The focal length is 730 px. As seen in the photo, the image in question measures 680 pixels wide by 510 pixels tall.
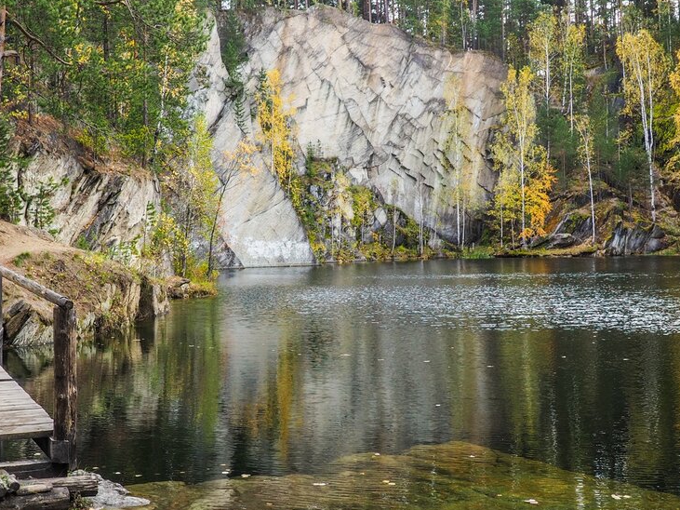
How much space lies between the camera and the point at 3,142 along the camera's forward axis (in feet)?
72.2

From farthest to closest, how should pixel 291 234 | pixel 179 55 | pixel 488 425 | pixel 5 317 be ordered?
1. pixel 291 234
2. pixel 179 55
3. pixel 5 317
4. pixel 488 425

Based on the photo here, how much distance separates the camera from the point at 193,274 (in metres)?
37.7

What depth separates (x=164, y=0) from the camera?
1862 centimetres

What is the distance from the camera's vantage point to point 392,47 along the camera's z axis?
242 feet

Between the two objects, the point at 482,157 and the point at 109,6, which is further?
the point at 482,157

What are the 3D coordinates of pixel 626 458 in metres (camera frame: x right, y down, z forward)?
(3.73, 2.67, 10.06)

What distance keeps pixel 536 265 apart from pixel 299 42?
32.0 metres

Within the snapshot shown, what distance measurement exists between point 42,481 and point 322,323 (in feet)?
59.1

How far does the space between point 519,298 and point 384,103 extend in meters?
45.7

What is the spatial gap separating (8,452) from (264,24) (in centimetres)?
6451

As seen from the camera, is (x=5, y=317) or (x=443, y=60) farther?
(x=443, y=60)

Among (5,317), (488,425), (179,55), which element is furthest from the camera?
(179,55)

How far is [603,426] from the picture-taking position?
1183 cm

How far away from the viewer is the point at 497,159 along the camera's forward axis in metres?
73.6

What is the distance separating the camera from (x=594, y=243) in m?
62.7

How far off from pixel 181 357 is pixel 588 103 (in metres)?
63.0

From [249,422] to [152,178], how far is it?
75.8ft

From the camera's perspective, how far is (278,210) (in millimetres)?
64993

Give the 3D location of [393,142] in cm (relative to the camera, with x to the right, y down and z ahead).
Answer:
(517, -1127, 7416)

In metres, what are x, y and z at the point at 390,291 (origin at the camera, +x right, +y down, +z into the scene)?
(2.37, 1.78, 35.81)

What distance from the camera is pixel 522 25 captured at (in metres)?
82.2

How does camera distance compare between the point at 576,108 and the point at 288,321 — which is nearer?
the point at 288,321
